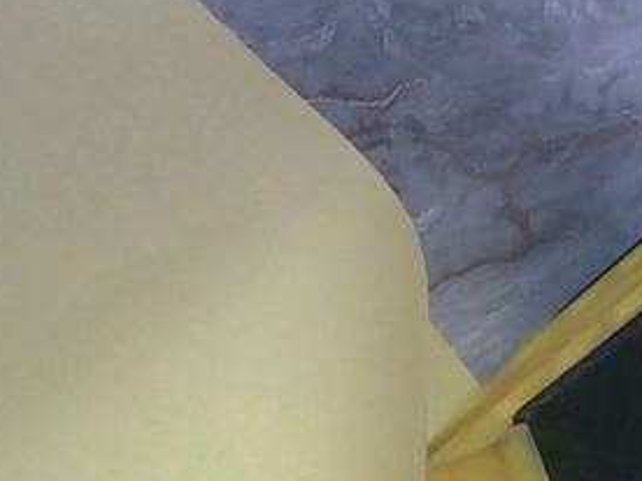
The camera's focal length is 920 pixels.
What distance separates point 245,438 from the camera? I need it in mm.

~137 mm

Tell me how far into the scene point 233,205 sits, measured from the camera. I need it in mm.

~145 mm

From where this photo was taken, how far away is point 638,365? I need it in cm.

~10.5 cm

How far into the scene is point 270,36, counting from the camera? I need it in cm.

~15.6 cm

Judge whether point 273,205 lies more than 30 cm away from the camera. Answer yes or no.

no

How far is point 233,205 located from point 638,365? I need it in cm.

~6.8 cm

